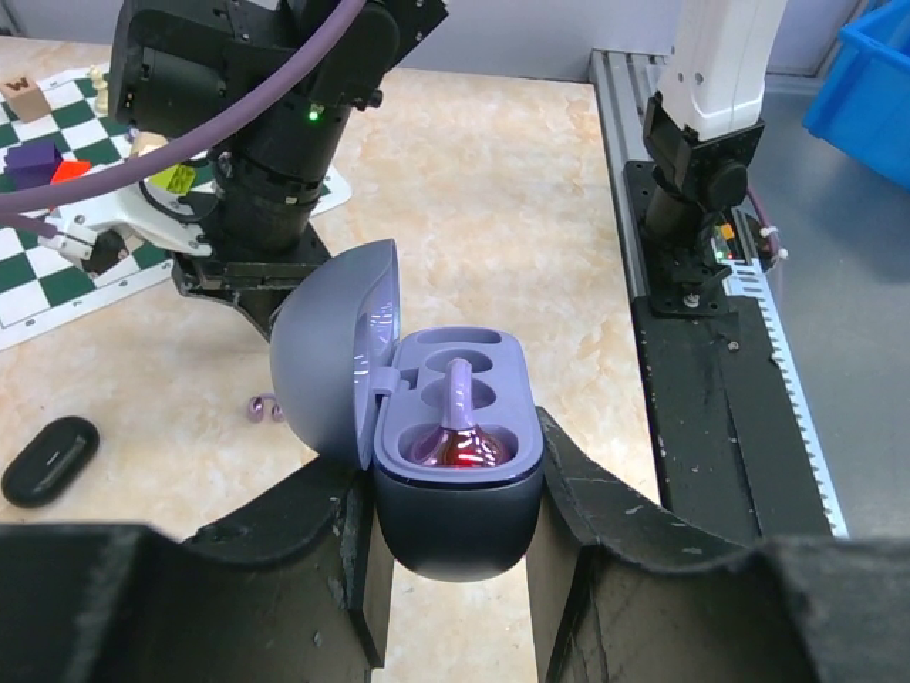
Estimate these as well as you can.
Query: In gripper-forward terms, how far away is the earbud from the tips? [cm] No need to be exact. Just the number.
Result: 17
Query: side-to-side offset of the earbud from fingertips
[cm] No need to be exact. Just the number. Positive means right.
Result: -15
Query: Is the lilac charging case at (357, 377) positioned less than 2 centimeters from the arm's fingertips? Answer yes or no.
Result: no
